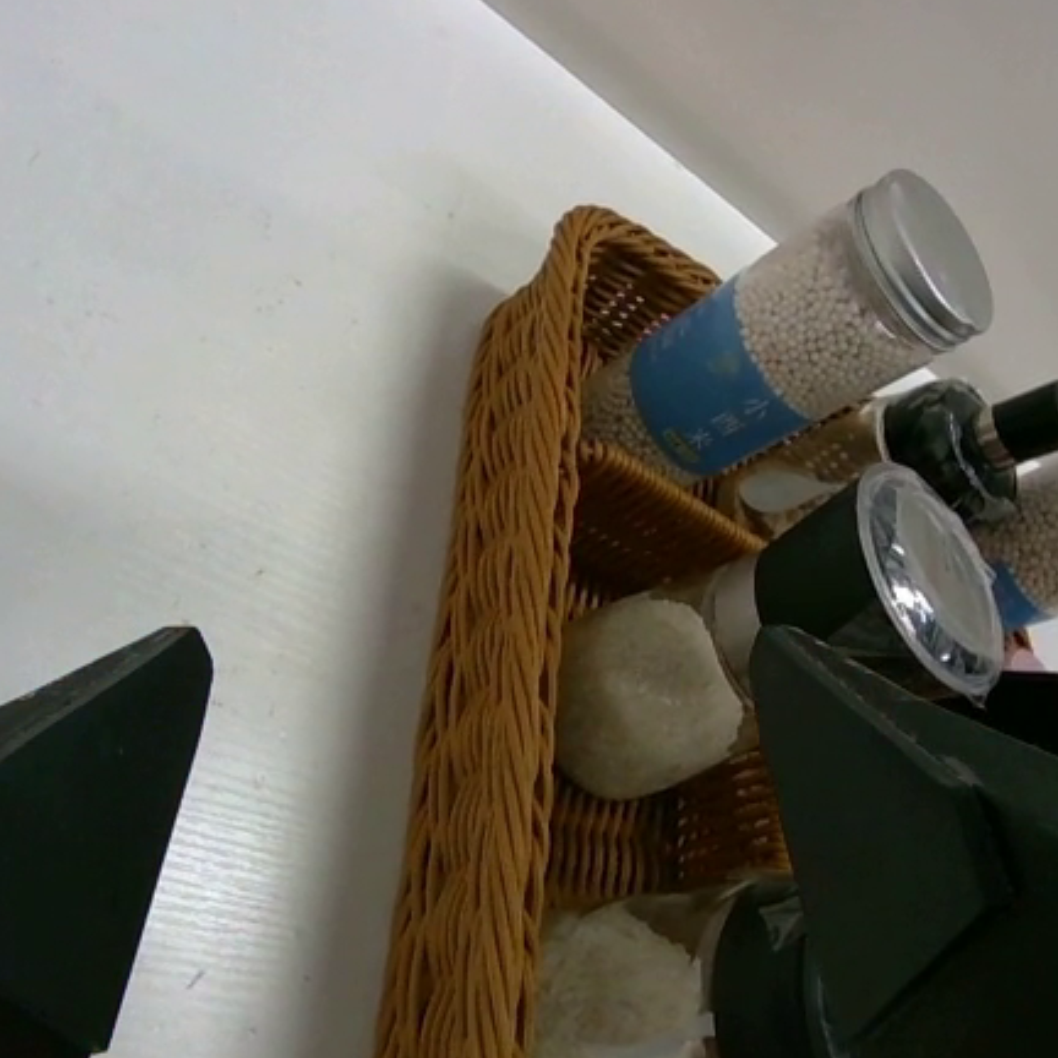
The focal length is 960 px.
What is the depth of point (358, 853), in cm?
26.6
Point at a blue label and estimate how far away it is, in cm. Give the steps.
Location: (711, 412)
Edges: (671, 319), (743, 456)
Apparent size = sqrt((743 - 671)^2 + (456 - 319)^2) = 155 px
Actual size: about 5.5 cm
Depth = focal length * actual size / apparent size = 960 * 5.5 / 155 = 34.1 cm
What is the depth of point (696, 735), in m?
0.277
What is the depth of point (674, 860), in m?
0.328
